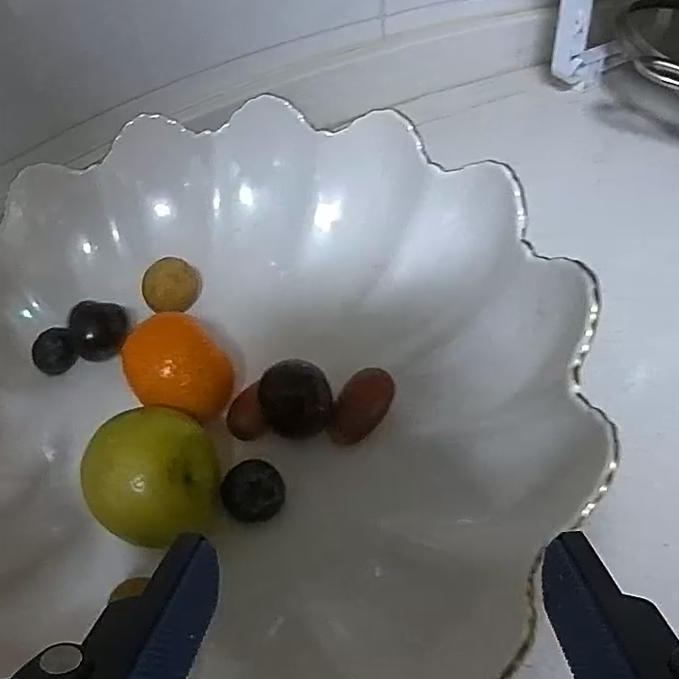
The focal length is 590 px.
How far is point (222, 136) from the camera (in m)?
0.260
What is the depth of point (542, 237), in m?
0.298
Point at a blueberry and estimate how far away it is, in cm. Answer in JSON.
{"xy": [251, 489], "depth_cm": 19.8}
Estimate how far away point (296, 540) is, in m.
0.203
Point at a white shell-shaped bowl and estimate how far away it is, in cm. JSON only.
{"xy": [379, 606], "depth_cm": 18.0}
